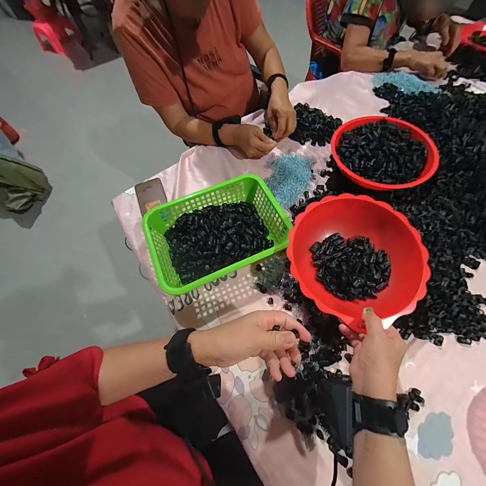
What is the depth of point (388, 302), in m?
0.389
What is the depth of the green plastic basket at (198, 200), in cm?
50.8
